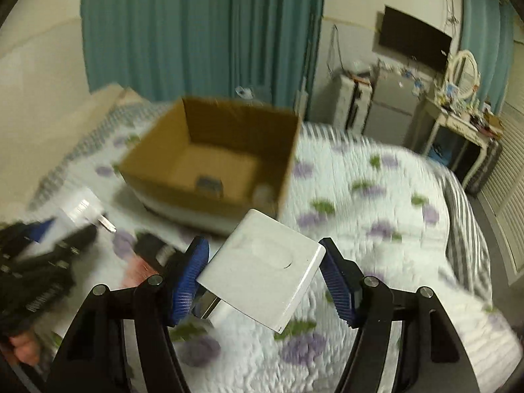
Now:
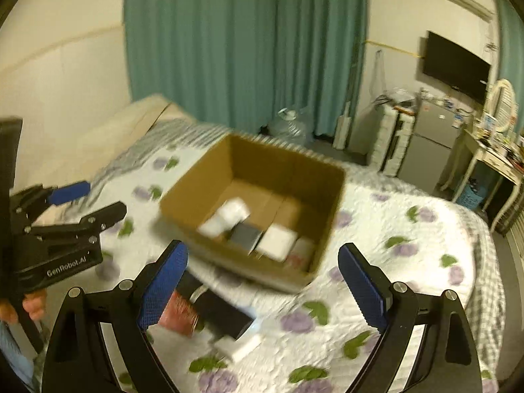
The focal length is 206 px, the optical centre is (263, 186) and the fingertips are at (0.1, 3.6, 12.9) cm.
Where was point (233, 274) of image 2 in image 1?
[197, 230]
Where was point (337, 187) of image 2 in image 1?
[293, 134]
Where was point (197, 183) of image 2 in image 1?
[155, 144]
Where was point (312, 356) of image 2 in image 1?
[295, 309]
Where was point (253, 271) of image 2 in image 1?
[218, 218]
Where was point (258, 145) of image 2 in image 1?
[211, 104]
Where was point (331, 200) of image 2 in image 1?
[288, 148]
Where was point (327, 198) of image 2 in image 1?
[285, 148]
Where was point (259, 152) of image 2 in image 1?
[213, 110]
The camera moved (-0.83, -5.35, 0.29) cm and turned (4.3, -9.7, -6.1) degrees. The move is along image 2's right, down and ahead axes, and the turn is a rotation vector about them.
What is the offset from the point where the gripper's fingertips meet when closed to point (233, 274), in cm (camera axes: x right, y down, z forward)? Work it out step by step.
Same point in image 1: (197, 230)
Lens distortion: too large to triangulate
Depth ≈ 29.5 cm
Right of the camera ≈ -4.6 cm
Down from the camera ≈ 13.6 cm
From the fingertips = (right, down, depth) - fingertips = (-4.6, 13.6, 29.5) - (0.1, 3.6, 12.9) = (-4.7, 10.0, 16.6) cm
Between the fingers? no
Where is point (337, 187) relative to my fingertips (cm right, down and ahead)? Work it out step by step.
Same point in image 1: (293, 134)
Lens distortion: small
With the camera's turn undone = (293, 134) rotated by (-4.3, 9.7, 6.1) degrees = (334, 154)
Disparity in y = 154 - 187 = -33 px
Pixels from centre = 154 - 186 = -32 px
Depth = (focal length × move down - pixels from centre × move ahead) / disparity = (206 × (-5.35) - (-32) × 0.29) / (-33) = (-1102.1 - (-9.28)) / (-33) = -1092.82 / (-33) = 33.1 cm
Right of the camera ≈ 12.4 cm
Down from the camera ≈ 0.2 cm
From the fingertips = (right, down, depth) - fingertips = (12.4, 0.2, 33.1) - (0.1, 3.6, 12.9) = (12.3, -3.4, 20.2) cm
Between the fingers? no
